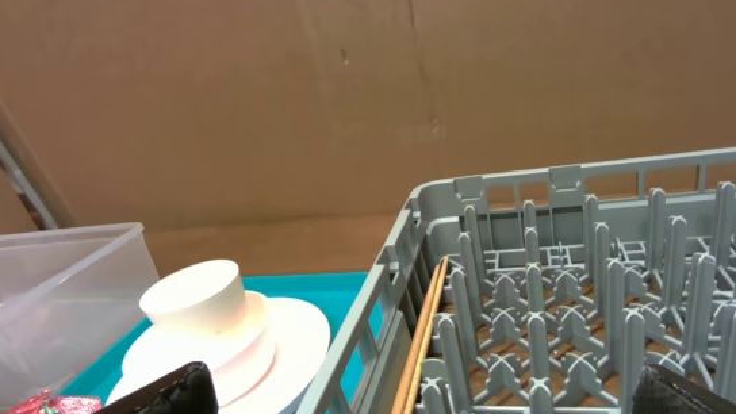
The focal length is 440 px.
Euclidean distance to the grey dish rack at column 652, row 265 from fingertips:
36.3 cm.
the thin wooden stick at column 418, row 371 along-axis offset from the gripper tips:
17.7 cm.
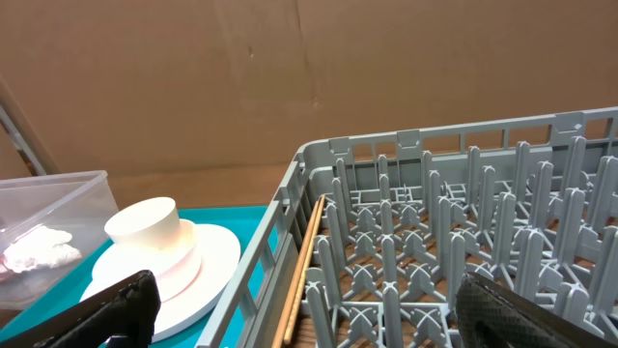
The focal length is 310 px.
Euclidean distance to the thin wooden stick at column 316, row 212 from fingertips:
33.9 cm.
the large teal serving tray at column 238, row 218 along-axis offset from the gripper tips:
34.4 cm.
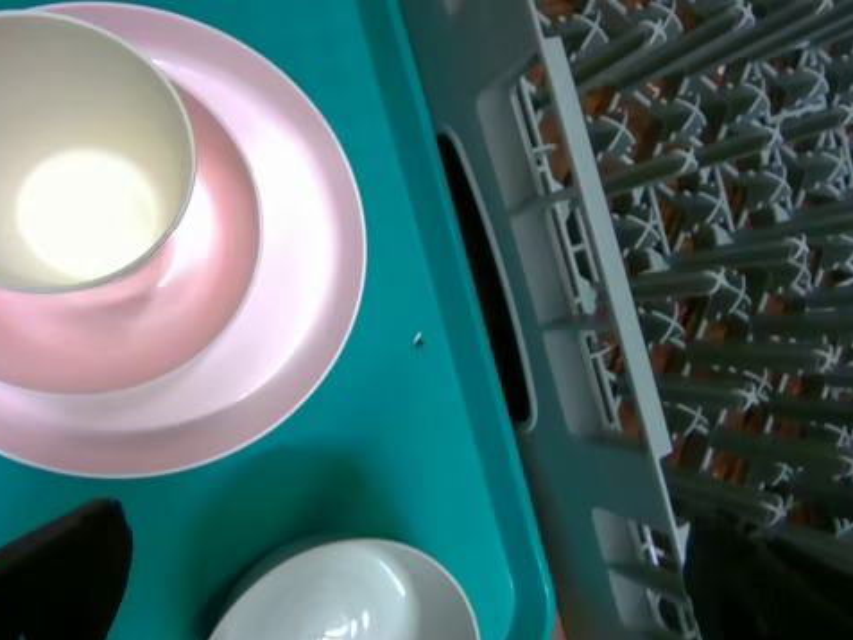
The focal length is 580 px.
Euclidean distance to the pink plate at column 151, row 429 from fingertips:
18.2 cm.
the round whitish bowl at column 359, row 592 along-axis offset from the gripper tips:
12.2 cm.
